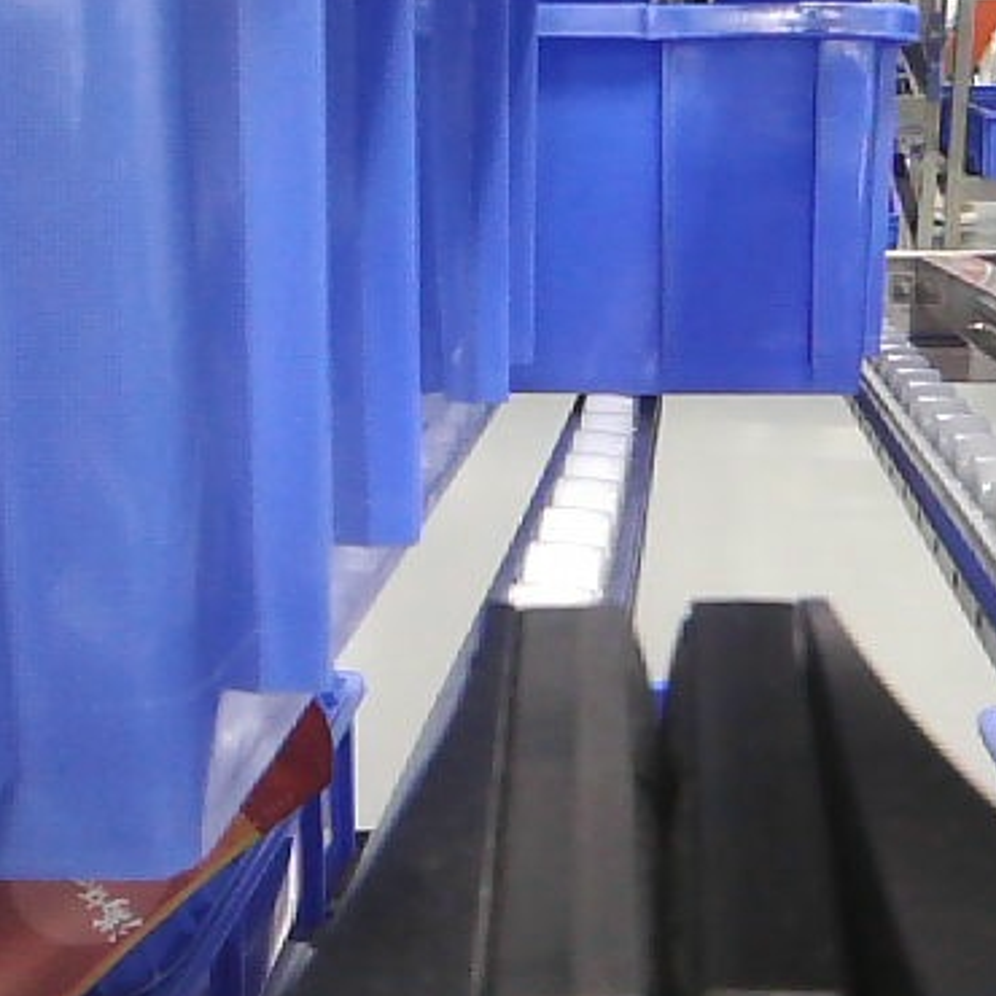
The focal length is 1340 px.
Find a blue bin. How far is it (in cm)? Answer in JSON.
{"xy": [709, 133], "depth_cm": 58.4}
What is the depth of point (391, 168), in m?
0.281
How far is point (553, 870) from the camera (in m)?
0.079
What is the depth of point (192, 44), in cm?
18.7
